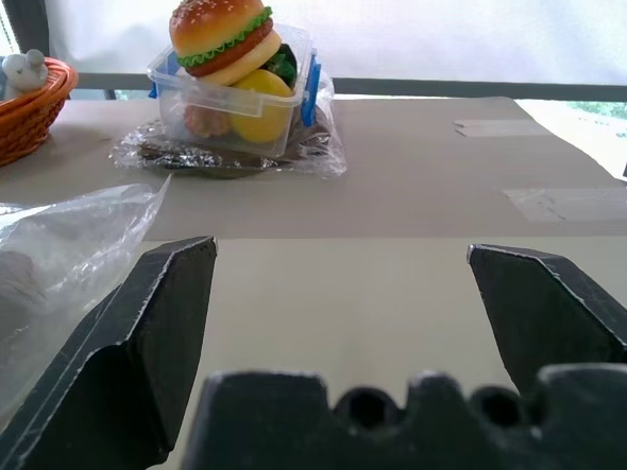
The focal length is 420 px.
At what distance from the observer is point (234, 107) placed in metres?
0.35

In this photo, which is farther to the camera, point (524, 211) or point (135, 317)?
point (524, 211)

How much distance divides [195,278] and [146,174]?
0.30m

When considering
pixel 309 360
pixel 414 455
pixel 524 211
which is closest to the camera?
pixel 414 455

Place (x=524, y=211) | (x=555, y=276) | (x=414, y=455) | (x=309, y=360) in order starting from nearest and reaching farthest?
1. (x=414, y=455)
2. (x=555, y=276)
3. (x=309, y=360)
4. (x=524, y=211)

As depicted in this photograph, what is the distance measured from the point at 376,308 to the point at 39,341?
0.16 metres

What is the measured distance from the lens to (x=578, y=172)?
38.7 cm

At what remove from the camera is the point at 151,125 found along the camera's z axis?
1.305 ft

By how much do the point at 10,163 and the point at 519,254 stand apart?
436mm

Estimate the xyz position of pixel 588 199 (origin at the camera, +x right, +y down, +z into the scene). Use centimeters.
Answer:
(22.3, -2.9, 33.7)

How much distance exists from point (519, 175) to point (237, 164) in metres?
0.25

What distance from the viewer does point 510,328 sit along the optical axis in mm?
85

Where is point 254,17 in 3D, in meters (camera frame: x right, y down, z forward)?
(-0.045, -0.167, 0.320)

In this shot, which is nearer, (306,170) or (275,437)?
(275,437)

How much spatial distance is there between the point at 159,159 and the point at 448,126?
13.43 inches

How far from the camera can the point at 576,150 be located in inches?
18.22

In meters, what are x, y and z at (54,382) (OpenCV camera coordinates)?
(-0.034, 0.020, 0.055)

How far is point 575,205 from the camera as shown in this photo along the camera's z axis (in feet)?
1.08

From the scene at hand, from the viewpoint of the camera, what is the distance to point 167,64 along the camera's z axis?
1.232 feet

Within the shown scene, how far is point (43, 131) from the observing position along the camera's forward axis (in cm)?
37.7

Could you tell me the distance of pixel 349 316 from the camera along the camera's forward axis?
0.21 metres

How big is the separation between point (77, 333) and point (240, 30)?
0.31 metres
